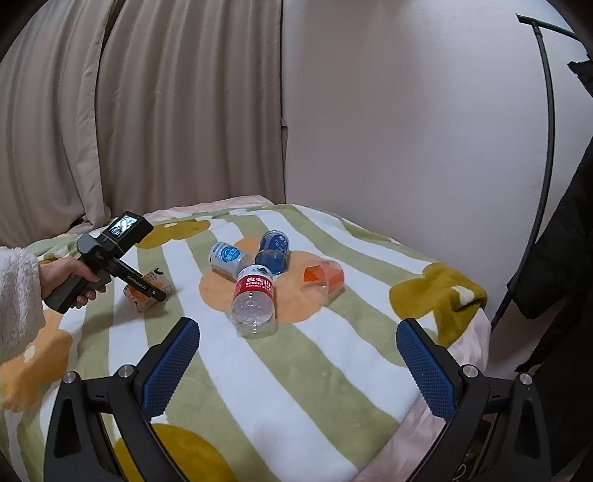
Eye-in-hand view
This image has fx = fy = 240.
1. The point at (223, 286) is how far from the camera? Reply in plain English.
The point at (223, 286) sits 39.6 cm from the camera.
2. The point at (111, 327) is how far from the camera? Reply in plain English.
The point at (111, 327) sits 27.5 cm from the camera.
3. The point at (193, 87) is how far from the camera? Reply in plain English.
The point at (193, 87) sits 89.0 cm from the camera.
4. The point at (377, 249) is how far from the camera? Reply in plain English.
The point at (377, 249) sits 50.8 cm from the camera.
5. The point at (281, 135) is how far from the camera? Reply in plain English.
The point at (281, 135) sits 118.1 cm from the camera.
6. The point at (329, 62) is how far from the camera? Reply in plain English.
The point at (329, 62) sits 75.9 cm from the camera.
